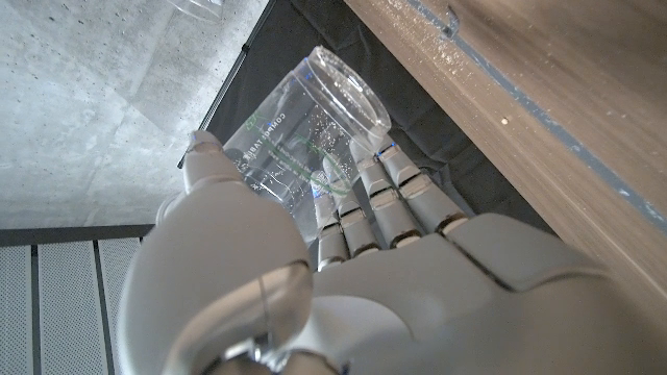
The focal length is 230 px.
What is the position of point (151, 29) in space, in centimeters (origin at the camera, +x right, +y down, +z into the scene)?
(-57.6, -49.1, 75.6)

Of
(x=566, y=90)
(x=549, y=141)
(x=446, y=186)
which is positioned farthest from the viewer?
(x=446, y=186)

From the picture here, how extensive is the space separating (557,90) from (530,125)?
6.7 centimetres

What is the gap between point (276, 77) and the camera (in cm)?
77.3

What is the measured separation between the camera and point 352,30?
0.619 meters

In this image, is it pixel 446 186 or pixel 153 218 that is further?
pixel 153 218

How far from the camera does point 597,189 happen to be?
0.180 metres

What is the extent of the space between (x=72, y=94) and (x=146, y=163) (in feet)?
1.304

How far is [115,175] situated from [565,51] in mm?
1493

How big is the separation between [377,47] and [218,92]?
724 millimetres

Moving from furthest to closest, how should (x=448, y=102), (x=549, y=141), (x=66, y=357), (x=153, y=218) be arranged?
(x=153, y=218) → (x=66, y=357) → (x=448, y=102) → (x=549, y=141)

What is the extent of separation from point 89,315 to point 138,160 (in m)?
0.671

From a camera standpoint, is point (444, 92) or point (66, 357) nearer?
point (444, 92)

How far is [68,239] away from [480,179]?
5.677ft

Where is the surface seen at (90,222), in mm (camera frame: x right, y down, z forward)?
(-1256, 140, 1222)

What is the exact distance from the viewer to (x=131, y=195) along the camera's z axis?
1.238m

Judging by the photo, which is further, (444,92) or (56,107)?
(56,107)

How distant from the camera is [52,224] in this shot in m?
1.108

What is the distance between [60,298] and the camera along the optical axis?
39.75 inches

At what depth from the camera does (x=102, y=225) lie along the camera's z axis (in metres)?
1.286

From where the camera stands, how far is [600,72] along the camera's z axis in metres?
0.111

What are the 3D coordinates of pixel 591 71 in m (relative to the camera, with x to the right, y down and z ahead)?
(0.130, -0.056, 0.115)

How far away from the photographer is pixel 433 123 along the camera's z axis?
0.478m
